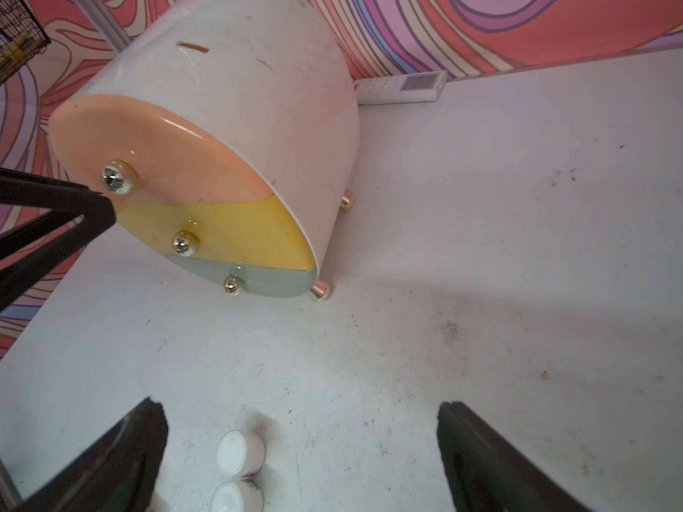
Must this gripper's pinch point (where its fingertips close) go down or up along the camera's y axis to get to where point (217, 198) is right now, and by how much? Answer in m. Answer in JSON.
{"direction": "up", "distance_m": 0.090}

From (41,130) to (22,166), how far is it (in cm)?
7.8

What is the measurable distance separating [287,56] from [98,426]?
0.458 m

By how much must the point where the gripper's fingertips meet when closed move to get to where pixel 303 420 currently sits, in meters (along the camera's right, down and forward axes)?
(-0.027, 0.099, 0.183)

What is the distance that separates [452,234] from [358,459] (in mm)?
230

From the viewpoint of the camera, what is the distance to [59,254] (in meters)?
0.137

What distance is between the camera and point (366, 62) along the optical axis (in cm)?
50.8

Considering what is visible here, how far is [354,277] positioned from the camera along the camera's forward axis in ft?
1.118

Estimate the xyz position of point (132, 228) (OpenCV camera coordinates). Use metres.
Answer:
(-0.221, -0.028, 0.277)

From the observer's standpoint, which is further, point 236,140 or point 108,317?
point 108,317

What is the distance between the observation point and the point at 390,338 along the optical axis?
0.294 m

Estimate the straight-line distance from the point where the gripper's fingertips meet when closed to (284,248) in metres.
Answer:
0.154

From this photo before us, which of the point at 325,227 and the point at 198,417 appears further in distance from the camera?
the point at 198,417

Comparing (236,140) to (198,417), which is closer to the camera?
(236,140)

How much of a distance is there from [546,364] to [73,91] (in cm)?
90.1

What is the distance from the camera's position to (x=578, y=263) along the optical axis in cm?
28.5

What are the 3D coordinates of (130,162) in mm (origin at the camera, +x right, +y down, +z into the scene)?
(-156, -64, 194)

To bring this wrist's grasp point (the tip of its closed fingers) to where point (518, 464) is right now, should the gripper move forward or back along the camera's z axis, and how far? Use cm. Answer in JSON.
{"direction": "back", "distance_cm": 1.9}

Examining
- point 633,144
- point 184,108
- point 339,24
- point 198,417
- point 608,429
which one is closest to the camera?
point 184,108

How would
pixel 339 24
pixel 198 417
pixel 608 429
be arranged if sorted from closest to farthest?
1. pixel 608 429
2. pixel 198 417
3. pixel 339 24

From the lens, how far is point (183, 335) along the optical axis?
14.53 inches

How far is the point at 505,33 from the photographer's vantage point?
0.427m

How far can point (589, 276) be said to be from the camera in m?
0.278

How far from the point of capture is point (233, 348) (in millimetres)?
338

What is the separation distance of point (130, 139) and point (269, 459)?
0.279 metres

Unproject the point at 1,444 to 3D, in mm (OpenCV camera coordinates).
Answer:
(-504, 262, 364)
